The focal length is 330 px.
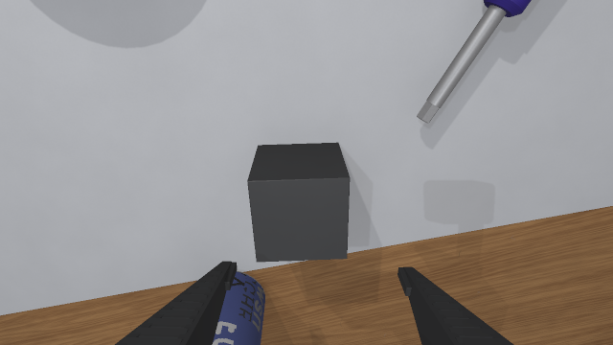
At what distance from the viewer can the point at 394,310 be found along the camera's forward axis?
0.266m

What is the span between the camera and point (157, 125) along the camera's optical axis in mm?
195

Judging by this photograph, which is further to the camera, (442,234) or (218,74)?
(442,234)

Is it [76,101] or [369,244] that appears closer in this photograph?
[76,101]

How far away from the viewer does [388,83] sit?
0.188 metres

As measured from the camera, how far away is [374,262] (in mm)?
244

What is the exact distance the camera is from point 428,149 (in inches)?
8.10

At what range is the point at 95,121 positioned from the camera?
19.3 cm

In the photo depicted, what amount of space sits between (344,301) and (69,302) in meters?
0.208

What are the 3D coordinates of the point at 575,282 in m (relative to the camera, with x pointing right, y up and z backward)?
(0.207, -0.085, -0.258)

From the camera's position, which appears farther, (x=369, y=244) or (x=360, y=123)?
(x=369, y=244)

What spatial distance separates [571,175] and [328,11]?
0.615ft

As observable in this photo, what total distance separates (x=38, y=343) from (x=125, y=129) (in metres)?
0.212

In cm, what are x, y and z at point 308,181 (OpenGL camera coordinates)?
(0.1, -0.4, -15.9)

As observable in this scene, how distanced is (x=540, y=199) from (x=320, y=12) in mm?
188

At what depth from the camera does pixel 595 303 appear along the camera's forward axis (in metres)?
0.268

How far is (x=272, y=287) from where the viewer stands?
25.2 cm
